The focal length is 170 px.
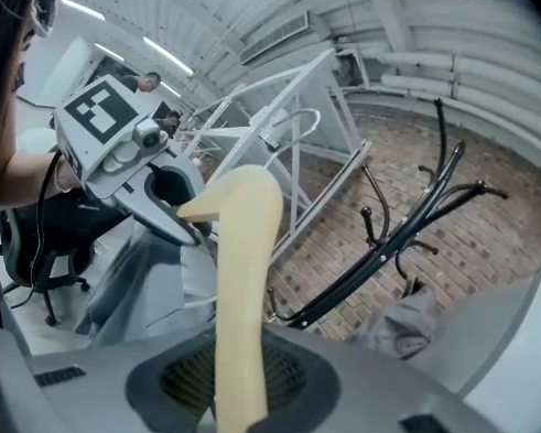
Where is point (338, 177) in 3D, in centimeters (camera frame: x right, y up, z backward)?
(40.9, 23.2, -98.6)

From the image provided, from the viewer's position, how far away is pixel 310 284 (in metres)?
0.901

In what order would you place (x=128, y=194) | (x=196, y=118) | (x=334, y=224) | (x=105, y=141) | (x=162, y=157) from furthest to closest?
1. (x=196, y=118)
2. (x=334, y=224)
3. (x=162, y=157)
4. (x=128, y=194)
5. (x=105, y=141)

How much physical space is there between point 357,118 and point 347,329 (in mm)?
1491

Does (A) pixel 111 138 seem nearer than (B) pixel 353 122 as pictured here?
Yes

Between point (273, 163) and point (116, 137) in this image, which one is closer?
point (116, 137)

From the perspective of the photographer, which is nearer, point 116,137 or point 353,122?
point 116,137

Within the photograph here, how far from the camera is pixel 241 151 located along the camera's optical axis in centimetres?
59.9

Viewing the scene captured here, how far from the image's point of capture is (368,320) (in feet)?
0.892

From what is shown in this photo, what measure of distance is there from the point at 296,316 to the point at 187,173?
1.411ft

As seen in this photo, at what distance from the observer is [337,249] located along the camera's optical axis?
0.910 metres

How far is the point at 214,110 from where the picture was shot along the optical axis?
1843mm

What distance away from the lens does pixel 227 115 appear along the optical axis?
4.896 feet

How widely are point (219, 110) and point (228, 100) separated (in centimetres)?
11.5

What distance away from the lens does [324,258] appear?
0.928 meters

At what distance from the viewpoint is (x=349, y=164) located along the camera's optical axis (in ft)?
3.248

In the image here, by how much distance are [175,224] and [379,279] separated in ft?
2.963

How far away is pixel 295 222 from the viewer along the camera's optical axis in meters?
0.955

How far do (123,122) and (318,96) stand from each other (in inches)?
36.16

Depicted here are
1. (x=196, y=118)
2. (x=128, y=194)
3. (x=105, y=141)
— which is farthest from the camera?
(x=196, y=118)

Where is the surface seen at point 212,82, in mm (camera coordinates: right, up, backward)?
(-1218, 3206, -3241)

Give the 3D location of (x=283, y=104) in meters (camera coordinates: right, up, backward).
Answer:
(0.062, 0.430, -0.593)

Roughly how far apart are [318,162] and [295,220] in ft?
1.959
